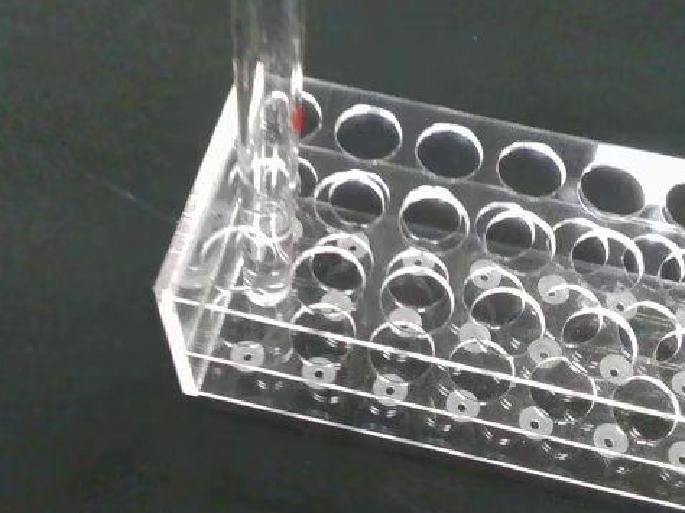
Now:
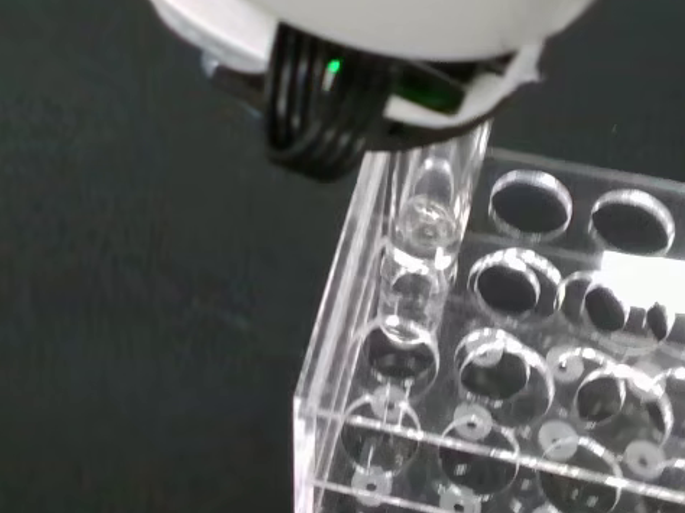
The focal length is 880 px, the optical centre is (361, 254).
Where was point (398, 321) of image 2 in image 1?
[255, 225]
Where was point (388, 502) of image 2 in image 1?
[260, 369]
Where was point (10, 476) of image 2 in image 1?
out of view
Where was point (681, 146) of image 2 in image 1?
[557, 73]
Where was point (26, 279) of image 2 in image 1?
out of view
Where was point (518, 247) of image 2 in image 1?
[357, 167]
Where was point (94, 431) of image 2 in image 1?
[24, 306]
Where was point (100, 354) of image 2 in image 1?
[31, 243]
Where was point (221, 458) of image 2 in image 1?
[128, 331]
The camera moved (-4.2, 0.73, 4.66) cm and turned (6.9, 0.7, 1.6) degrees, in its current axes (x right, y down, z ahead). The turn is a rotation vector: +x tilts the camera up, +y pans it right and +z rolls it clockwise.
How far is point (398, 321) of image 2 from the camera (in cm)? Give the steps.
Same point in image 1: (255, 225)
Lens distortion: small
Without the rotation = (255, 225) rotated by (-6.9, -0.7, -1.6) degrees = (244, 334)
Shift in x = 244 - 398 = -154 px
Pixels from centre = 244 - 361 = -117 px
Depth = (focal length × move right - pixels from centre × move ahead) / shift = (880 × (-4.2) - (-117) × 4.66) / (-154) = (-3696 - (-545.22)) / (-154) = -3150.78 / (-154) = 20.5 cm
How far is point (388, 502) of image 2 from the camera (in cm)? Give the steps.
Same point in image 1: (260, 369)
Lens distortion: small
Without the rotation = (260, 369) rotated by (-6.9, -0.7, -1.6) degrees = (251, 482)
Shift in x = 251 - 388 = -137 px
Pixels from centre = 251 - 361 = -110 px
Depth = (focal length × move right - pixels from centre × move ahead) / shift = (880 × (-4.2) - (-110) × 4.66) / (-137) = (-3696 - (-512.6)) / (-137) = -3183.4 / (-137) = 23.2 cm
